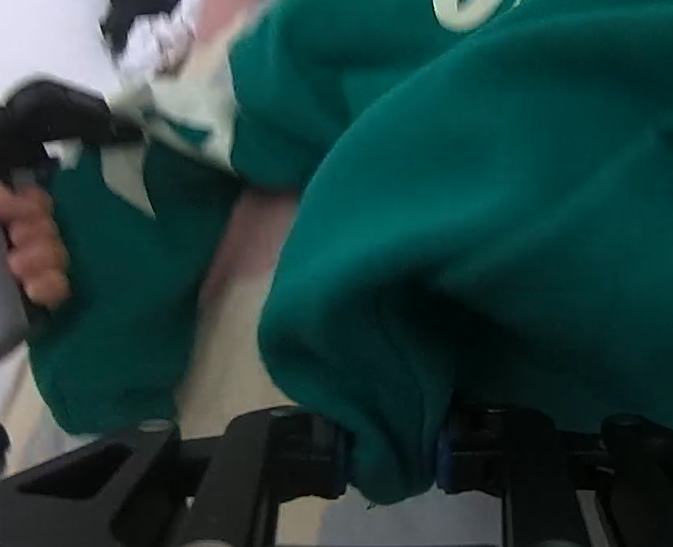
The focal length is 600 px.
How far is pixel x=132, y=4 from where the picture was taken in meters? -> 1.399
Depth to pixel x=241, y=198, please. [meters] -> 0.511
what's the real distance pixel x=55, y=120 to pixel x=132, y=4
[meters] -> 1.300
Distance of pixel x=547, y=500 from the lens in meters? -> 0.066
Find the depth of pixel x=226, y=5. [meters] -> 1.055
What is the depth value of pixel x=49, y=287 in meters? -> 0.307
